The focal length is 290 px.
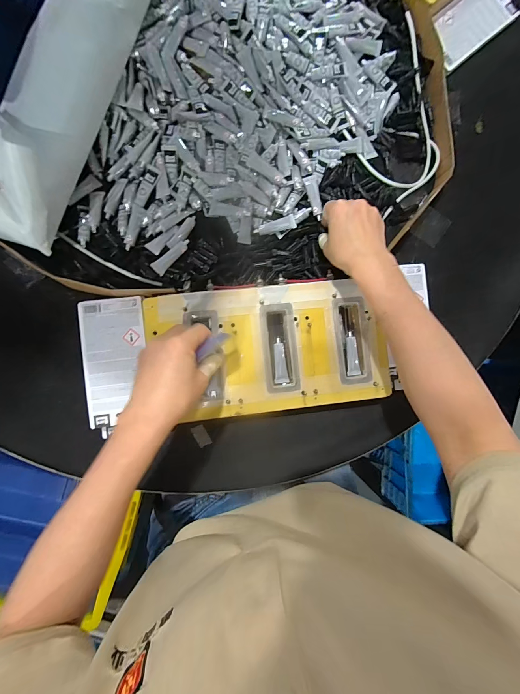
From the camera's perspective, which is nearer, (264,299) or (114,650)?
(114,650)

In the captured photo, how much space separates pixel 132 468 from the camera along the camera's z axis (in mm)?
251

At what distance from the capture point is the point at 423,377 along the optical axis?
0.959 ft

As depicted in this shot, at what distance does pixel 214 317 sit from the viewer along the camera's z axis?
37.3 cm

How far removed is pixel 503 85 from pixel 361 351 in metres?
0.459

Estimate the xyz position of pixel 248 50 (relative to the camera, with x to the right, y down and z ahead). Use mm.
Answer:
(-16, -398, 391)

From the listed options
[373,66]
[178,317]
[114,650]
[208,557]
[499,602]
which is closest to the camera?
[499,602]

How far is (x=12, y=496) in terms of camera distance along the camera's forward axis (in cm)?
48.2

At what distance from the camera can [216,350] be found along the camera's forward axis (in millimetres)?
369

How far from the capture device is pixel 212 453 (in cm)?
40.8

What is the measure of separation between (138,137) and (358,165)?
0.309 meters

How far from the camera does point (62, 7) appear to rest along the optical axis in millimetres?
313

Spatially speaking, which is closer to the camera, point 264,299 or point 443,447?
point 443,447

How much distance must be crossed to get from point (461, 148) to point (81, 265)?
1.915 feet

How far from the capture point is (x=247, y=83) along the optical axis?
1.297ft

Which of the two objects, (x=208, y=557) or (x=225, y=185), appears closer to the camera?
(x=208, y=557)

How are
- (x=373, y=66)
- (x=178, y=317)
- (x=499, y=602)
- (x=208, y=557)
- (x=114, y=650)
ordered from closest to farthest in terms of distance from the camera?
(x=499, y=602)
(x=114, y=650)
(x=208, y=557)
(x=178, y=317)
(x=373, y=66)

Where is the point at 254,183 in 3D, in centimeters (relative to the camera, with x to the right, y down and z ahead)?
(-0.8, -22.3, 39.8)

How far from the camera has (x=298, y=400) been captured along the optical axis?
1.248 feet

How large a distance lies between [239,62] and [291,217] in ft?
0.700

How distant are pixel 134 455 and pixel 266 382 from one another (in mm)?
180

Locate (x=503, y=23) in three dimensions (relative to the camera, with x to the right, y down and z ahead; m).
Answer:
(0.375, -0.496, 0.449)

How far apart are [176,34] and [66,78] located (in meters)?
0.162
